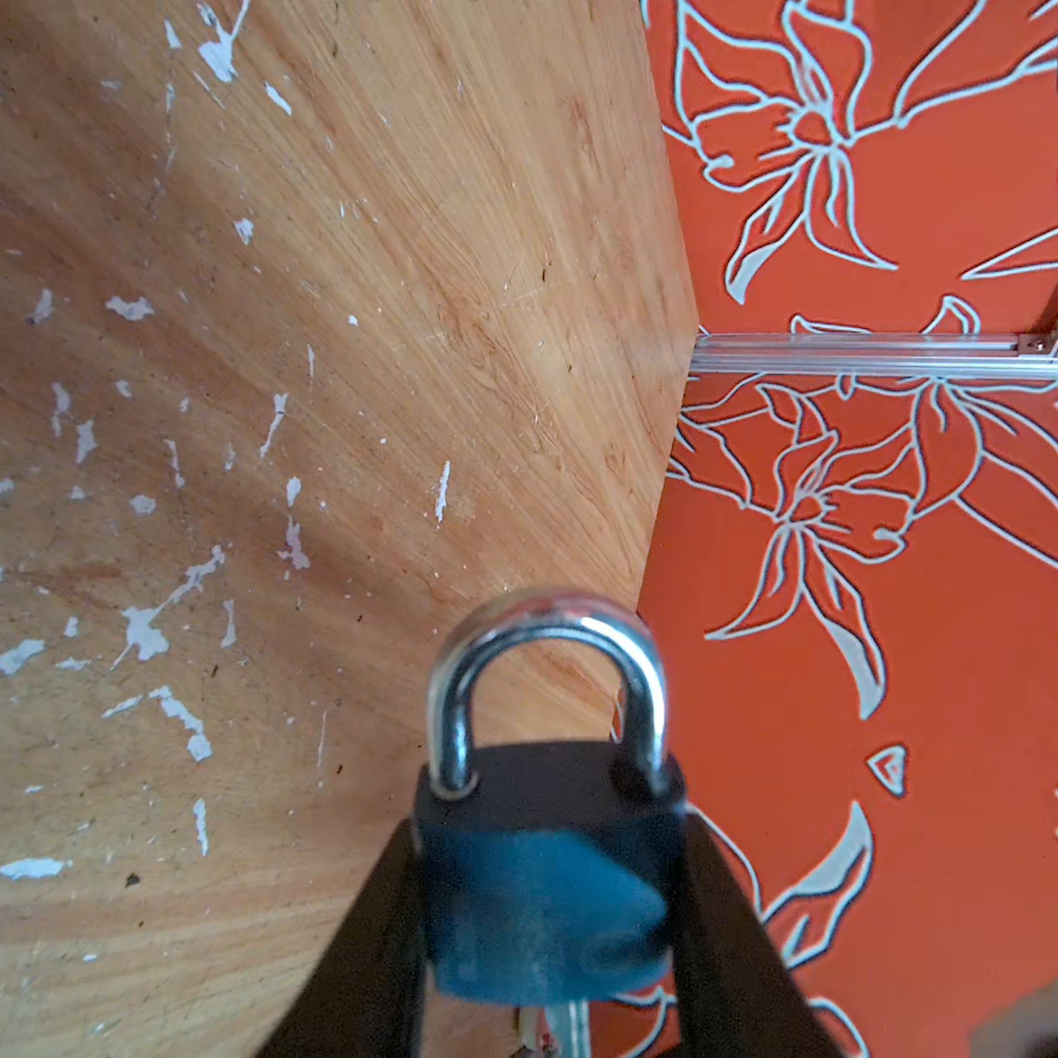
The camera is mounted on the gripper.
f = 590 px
The breadth of the padlock at 544,824 is about 3.7 centimeters.
The camera is separated from the padlock at 544,824 by 7.6 centimeters.
